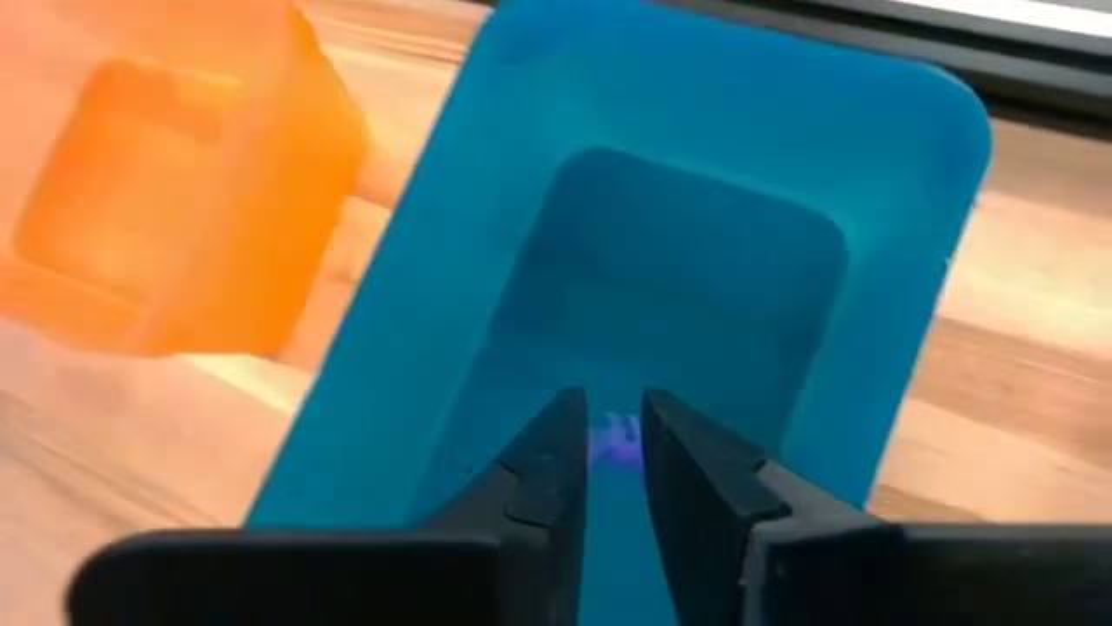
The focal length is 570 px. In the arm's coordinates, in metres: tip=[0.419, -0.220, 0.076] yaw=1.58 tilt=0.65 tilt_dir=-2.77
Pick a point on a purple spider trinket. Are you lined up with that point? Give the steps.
Purple spider trinket: at (610, 440)
Going straight down, the gripper lands at: (663, 426)
Gap right in the picture ≈ -0.017 m
Gap up in the picture ≈ -0.005 m
Picture right, in the arm's axes = (cos(yaw), sin(yaw)) = (cos(1.58), sin(1.58)) = (-0.009, 1.000)
Picture up, in the arm's axes = (-sin(yaw), cos(yaw)) = (-1.000, -0.009)
Move = gap right · picture right + gap up · picture up = -0.017 · (-0.009, 1.000) + (-0.005) · (-1.000, -0.009) = (0.005, -0.017) m
Goal = tip + move = (0.419, -0.220) + (0.005, -0.017) = (0.424, -0.237) m
Distance to move = √(0.005² + (-0.017)²) = 0.018 m
Lined up (within 0.02 m)? 0.018 < 0.02, so yes
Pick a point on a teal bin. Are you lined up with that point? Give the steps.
Teal bin: at (697, 261)
Going straight down, the gripper lands at: (663, 426)
Gap right in the picture ≈ 0.015 m
Gap up in the picture ≈ 0.055 m
Picture right, in the arm's axes = (cos(yaw), sin(yaw)) = (cos(1.58), sin(1.58)) = (-0.009, 1.000)
Picture up, in the arm's axes = (-sin(yaw), cos(yaw)) = (-1.000, -0.009)
Move = gap right · picture right + gap up · picture up = 0.015 · (-0.009, 1.000) + 0.055 · (-1.000, -0.009) = (-0.055, 0.015) m
Goal = tip + move = (0.419, -0.220) + (-0.055, 0.015) = (0.364, -0.205) m
Distance to move = √((-0.055)² + 0.015²) = 0.057 m
Lined up (within 0.02 m)? 0.057 ≥ 0.02, so no
